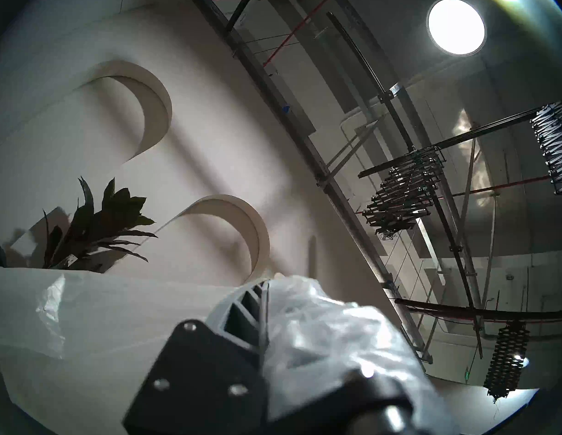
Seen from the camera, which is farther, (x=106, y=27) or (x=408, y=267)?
(x=408, y=267)

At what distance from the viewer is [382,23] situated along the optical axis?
8.405ft

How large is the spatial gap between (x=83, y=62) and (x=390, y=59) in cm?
351.4

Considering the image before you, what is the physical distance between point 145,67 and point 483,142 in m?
4.294

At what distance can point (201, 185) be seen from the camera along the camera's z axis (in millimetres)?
1639

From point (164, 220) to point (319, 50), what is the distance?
3.506 meters

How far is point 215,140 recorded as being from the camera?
175.9 centimetres

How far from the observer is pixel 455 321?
516.9 centimetres

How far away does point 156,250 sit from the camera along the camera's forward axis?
61.44 inches

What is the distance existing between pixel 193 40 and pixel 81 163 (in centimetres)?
143.1

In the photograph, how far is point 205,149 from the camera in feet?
5.579

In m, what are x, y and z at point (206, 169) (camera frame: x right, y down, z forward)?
(-0.571, -0.367, 1.681)

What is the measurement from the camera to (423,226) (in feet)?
13.364

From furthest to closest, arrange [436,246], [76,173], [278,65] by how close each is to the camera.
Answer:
[436,246], [278,65], [76,173]

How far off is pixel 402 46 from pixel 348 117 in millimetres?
1352

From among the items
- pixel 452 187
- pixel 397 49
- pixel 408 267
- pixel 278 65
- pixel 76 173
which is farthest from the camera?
pixel 408 267

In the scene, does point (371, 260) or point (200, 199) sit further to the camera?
point (371, 260)

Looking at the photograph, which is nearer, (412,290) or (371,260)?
(371,260)

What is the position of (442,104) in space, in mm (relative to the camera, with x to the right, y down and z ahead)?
(2287, -1590, 2808)

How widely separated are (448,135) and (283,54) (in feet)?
9.753

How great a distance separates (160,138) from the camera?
1668 millimetres

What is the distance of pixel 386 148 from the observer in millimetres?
3737

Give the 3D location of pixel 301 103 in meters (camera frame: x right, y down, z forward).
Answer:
(0.388, -2.119, 4.054)
